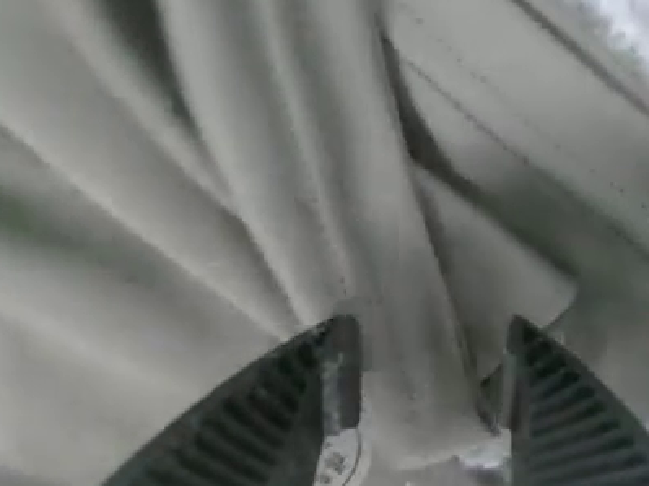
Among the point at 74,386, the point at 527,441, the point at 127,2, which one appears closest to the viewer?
the point at 527,441

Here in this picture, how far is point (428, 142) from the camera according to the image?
131 mm

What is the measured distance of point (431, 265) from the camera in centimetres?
13.4

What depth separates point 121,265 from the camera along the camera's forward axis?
0.143 m

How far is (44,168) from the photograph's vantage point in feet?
0.447

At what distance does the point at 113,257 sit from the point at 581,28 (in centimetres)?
9.5

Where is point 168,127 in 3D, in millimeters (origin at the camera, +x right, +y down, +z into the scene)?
(-26, -20, 128)

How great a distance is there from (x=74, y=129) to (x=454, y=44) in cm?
6.6

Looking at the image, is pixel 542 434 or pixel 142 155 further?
pixel 142 155

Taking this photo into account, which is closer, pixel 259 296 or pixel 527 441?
pixel 527 441

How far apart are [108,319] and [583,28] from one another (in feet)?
0.334

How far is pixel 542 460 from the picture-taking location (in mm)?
93

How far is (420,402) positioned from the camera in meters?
0.144

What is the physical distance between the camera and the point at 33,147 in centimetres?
13.1

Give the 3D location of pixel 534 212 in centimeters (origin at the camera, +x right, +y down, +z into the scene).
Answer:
(3.9, -0.6, 13.4)

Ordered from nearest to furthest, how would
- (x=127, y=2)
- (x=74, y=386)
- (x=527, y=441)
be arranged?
1. (x=527, y=441)
2. (x=127, y=2)
3. (x=74, y=386)

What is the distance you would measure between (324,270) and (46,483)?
0.074m

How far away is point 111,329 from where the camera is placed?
144 mm

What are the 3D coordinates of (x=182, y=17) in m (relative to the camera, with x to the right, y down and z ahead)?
(-0.022, -0.036, 0.119)

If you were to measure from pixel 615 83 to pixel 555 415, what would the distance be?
63 millimetres

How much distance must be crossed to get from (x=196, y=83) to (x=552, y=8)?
6.2 cm

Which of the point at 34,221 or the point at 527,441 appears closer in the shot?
the point at 527,441

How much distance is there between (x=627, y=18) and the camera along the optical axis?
12.5 cm
